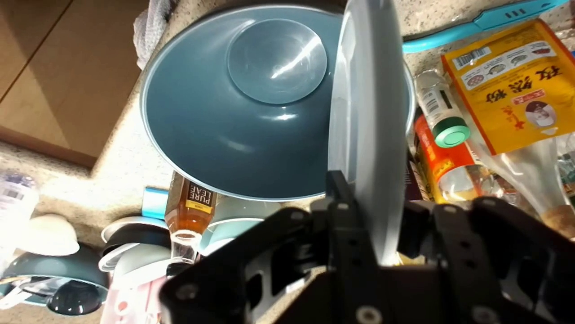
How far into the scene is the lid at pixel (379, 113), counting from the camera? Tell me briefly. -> That's 0.118 metres.
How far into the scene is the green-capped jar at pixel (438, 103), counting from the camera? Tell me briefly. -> That's 0.424 metres.
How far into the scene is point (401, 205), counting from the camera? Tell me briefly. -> That's 0.120 metres.
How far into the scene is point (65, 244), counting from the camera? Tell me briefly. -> That's 0.720 metres.
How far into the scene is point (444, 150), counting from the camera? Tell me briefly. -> That's 0.451 metres.
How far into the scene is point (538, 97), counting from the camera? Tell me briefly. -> That's 0.361 metres.
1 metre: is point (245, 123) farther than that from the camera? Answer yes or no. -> No
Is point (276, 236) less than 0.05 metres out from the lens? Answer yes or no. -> No
